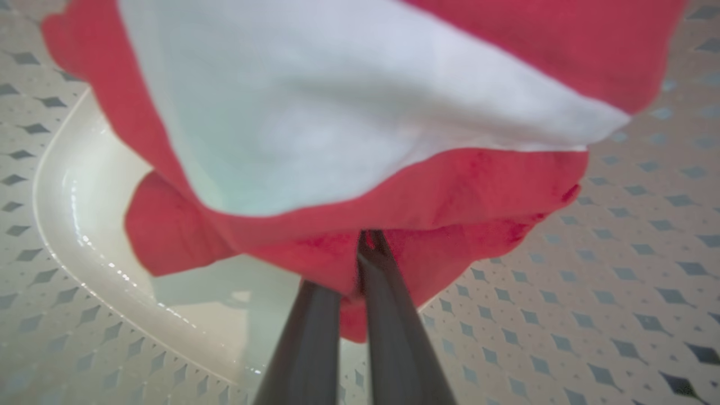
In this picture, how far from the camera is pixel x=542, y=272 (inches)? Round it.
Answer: 5 inches
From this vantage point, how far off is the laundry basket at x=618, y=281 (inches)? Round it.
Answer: 4 inches
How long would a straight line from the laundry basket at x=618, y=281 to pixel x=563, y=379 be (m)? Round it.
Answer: 0.04 metres
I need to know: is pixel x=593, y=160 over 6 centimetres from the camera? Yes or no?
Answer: yes
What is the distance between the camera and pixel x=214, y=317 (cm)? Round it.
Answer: 15 centimetres
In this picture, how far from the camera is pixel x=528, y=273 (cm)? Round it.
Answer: 12 centimetres
